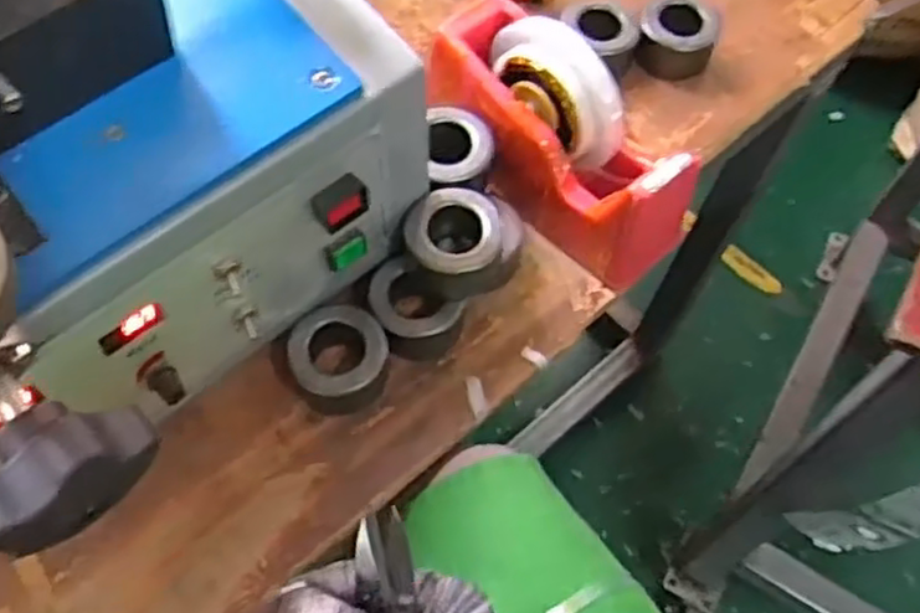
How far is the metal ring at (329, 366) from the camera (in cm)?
54.5
